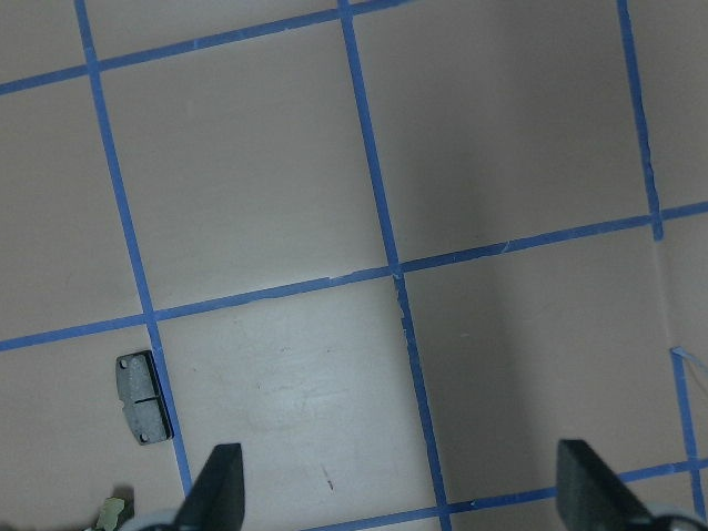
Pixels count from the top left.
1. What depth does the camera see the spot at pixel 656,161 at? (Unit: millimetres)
464 millimetres.
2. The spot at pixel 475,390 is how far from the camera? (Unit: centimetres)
48.7 centimetres.
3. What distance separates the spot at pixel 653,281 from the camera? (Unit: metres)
0.473 metres.
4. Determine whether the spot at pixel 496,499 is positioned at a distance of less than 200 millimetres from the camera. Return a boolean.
False
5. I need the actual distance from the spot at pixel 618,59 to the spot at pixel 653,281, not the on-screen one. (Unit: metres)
0.205 metres.
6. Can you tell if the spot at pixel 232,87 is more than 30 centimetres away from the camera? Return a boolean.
True
